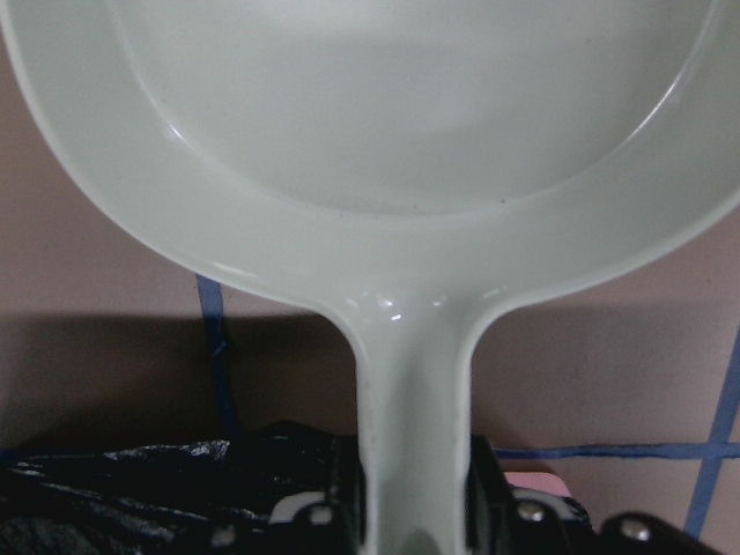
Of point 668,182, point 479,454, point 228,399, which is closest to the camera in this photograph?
point 479,454

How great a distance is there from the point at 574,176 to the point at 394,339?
96 mm

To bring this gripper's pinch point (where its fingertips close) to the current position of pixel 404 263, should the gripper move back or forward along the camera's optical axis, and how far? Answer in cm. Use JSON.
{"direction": "forward", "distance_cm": 2.1}

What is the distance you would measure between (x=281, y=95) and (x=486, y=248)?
9.2cm

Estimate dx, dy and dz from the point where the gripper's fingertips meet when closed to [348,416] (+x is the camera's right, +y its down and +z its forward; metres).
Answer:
(-0.023, 0.011, 0.103)

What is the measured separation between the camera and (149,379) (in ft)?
0.848

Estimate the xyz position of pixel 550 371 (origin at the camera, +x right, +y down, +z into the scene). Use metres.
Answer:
(0.083, 0.044, 0.251)

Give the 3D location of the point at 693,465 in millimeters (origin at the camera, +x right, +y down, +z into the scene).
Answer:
(161, 94, 268)

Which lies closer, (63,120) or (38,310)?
(63,120)

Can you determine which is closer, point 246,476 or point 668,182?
point 668,182

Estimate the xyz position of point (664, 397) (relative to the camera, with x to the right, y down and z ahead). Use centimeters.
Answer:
(13.8, 5.7, 25.4)

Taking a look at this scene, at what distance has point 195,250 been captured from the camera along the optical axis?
0.161 meters

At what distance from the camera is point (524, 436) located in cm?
26.5

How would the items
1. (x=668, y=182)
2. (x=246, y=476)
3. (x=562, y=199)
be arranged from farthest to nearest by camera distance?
(x=246, y=476)
(x=562, y=199)
(x=668, y=182)

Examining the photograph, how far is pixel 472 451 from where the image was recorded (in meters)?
0.146

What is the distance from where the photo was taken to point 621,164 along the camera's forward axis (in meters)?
0.191

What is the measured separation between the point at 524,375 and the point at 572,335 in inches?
1.13

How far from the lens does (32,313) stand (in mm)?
247

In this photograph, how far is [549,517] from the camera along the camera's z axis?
112 millimetres

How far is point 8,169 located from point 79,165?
101mm

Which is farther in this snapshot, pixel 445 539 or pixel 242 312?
pixel 242 312

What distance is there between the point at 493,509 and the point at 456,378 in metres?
0.038

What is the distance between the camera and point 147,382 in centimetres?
25.9

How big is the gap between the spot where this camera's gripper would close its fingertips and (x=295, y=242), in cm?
8.4

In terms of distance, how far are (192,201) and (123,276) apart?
0.082m

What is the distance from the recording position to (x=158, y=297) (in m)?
0.242

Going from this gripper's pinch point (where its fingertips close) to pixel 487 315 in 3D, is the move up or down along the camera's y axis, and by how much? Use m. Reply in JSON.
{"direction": "up", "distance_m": 0.047}
